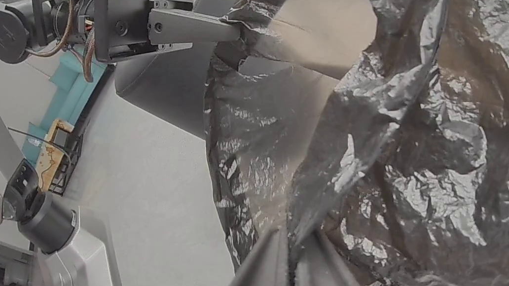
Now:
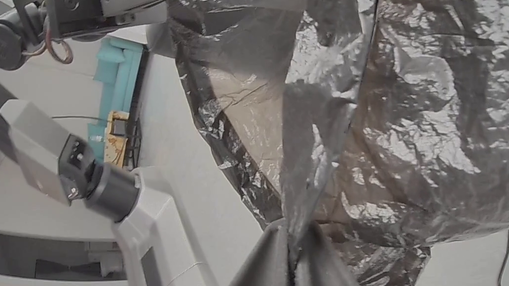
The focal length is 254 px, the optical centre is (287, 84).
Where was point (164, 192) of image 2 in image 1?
[98, 237]
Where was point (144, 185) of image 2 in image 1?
[79, 225]
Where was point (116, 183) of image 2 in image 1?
[54, 216]
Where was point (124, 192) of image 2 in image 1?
[59, 227]
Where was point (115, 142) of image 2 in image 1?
[52, 152]
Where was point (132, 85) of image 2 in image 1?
[85, 100]
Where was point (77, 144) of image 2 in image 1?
[25, 169]
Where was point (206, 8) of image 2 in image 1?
moved
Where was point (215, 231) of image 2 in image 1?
[135, 275]
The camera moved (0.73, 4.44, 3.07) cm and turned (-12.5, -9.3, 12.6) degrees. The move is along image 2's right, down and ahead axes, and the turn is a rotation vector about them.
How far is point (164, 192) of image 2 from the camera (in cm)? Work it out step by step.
In image 1: (98, 237)
Lens distortion: too large to triangulate
Depth by eye ≈ 36.3 cm
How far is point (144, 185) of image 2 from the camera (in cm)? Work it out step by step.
In image 1: (79, 225)
Lens distortion: too large to triangulate
Depth by eye ≈ 35.7 cm
